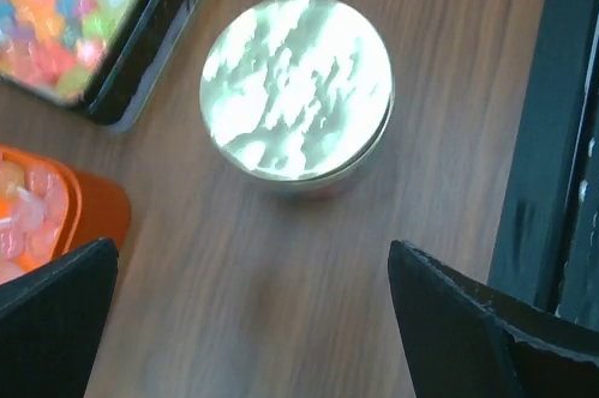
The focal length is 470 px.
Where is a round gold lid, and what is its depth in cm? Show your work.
Position in the image: (298, 78)
Opposite edges: (201, 88), (393, 88)
Apparent span = 393 - 201 = 192 px
Actual span ≈ 8.5 cm
Distance from the camera = focal length × actual span / apparent span = 470 × 8.5 / 192 = 20.8 cm
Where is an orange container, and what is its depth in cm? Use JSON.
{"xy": [97, 201], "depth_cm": 24.1}
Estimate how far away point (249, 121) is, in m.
0.206
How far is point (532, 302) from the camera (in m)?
0.234
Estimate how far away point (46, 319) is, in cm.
10.2
